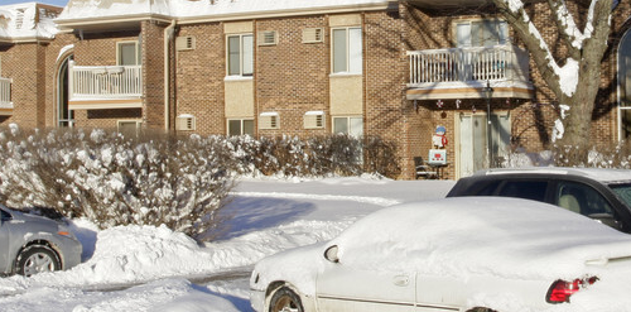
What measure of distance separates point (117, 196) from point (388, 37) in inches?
669

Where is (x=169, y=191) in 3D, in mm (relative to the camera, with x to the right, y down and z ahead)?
(-2005, 480, 16188)

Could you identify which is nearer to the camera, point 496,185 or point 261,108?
point 496,185

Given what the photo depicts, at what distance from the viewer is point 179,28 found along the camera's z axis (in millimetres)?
36472

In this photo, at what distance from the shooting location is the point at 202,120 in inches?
1423

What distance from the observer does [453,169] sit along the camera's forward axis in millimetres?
31528

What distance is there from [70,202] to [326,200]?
8.79 meters

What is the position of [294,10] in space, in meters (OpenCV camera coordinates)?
(-0.61, -4.35, 33.58)

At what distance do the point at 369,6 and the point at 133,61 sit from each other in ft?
30.4

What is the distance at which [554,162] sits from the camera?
802 inches

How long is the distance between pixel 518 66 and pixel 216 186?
14.5m

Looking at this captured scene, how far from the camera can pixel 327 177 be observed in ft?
104

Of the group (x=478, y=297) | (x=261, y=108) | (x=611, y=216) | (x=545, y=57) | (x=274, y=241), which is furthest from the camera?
(x=261, y=108)

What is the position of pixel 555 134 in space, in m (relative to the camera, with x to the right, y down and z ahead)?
(5.17, -0.44, 23.60)

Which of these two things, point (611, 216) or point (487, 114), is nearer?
point (611, 216)

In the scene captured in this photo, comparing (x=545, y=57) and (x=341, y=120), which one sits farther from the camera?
(x=341, y=120)

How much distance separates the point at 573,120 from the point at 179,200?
9.33 metres

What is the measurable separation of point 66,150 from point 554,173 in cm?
844

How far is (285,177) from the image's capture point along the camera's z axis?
32265 millimetres

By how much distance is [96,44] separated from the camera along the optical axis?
126 feet

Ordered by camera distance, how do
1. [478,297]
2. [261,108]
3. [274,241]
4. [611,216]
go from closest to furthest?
1. [478,297]
2. [611,216]
3. [274,241]
4. [261,108]

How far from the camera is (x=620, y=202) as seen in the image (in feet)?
32.0

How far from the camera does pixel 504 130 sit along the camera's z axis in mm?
30657
